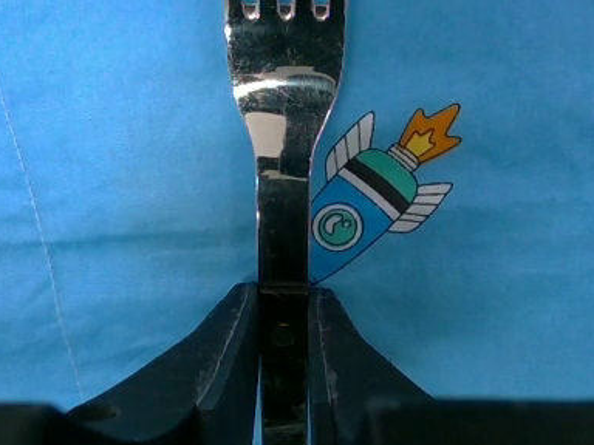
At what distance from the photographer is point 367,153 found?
137mm

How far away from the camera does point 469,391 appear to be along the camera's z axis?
16.4 cm

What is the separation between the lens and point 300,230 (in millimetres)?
130

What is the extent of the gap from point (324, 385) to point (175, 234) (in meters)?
0.07

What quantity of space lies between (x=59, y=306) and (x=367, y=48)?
9.8cm

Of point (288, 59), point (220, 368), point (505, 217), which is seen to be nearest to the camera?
point (220, 368)

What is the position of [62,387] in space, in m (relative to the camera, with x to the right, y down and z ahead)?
(-0.063, 0.045, 0.163)

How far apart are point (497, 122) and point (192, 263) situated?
0.08m

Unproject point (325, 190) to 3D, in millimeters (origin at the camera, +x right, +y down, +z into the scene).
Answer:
(7, -7, 140)

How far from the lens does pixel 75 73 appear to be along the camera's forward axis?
0.13 meters

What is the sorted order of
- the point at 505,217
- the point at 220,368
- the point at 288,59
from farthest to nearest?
the point at 505,217, the point at 288,59, the point at 220,368

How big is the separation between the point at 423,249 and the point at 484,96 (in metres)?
0.04

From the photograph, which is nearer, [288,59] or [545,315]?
[288,59]

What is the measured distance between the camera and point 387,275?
149 millimetres

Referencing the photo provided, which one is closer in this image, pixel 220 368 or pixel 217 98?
pixel 220 368

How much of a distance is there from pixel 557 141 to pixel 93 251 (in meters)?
0.11

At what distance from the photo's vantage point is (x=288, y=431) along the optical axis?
0.15 meters

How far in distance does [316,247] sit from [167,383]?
66 millimetres

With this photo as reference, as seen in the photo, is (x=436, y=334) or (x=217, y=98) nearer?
(x=217, y=98)

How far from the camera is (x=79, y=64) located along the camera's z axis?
12.9 centimetres

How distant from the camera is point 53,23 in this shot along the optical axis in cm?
12.6

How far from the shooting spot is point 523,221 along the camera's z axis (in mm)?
143

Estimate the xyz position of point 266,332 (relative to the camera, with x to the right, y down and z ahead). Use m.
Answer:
(-0.007, 0.025, 0.137)
